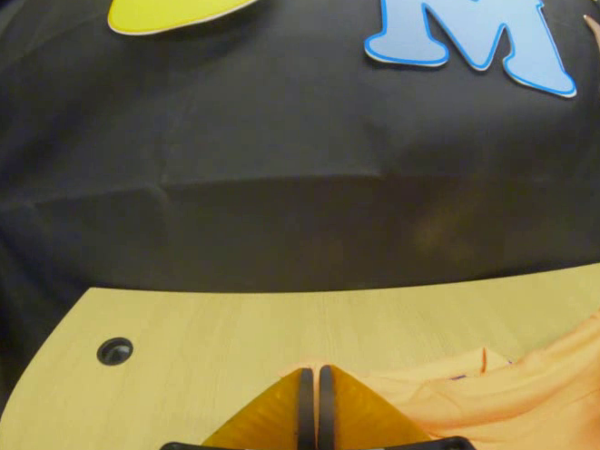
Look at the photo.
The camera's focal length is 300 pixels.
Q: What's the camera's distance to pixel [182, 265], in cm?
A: 43.3
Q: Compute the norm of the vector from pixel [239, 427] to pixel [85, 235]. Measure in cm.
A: 50.1
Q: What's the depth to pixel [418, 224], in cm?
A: 40.0
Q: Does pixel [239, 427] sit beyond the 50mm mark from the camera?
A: yes
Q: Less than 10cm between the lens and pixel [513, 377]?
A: no
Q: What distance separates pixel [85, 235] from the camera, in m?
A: 0.419
